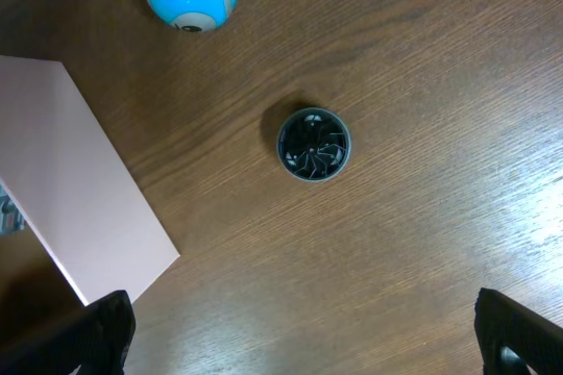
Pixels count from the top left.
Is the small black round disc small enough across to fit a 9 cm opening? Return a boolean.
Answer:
true
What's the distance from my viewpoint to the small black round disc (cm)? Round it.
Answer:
24
